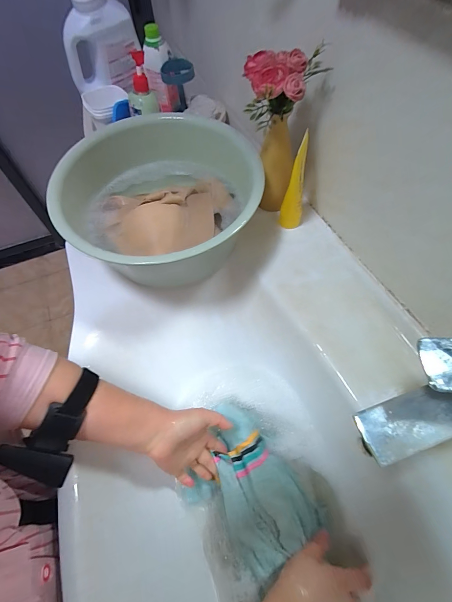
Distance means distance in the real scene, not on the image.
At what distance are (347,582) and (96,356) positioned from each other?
435mm

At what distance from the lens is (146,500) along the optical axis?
39.5 centimetres

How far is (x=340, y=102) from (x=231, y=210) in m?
0.21

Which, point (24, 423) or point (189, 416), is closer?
point (24, 423)

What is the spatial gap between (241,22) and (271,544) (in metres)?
0.90

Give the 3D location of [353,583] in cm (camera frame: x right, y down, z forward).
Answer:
(14.8, 32.7, 34.0)

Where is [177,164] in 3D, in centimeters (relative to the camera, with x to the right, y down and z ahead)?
(-9.0, -25.5, 54.8)

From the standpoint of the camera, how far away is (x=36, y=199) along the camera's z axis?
1.52 m

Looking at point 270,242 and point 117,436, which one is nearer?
point 117,436

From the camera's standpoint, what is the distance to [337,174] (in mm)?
462

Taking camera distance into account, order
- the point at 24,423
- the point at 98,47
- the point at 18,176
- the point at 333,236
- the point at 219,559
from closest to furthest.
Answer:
the point at 24,423 → the point at 219,559 → the point at 333,236 → the point at 98,47 → the point at 18,176

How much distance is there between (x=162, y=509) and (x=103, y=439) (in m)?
0.17

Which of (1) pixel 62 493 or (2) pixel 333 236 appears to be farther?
(2) pixel 333 236

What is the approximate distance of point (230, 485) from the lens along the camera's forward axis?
1.315ft

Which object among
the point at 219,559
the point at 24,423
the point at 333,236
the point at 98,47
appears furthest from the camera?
the point at 98,47

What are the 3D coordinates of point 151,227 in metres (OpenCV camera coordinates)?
(-0.121, -0.120, 0.476)

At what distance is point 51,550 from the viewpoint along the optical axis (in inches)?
13.14

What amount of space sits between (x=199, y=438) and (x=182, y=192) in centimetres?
39.8

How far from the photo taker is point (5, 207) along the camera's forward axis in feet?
4.91

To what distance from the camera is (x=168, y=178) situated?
1.776 ft

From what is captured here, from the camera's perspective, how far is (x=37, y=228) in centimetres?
165.6

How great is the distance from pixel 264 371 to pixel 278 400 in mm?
52

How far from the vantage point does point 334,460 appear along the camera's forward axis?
1.417ft
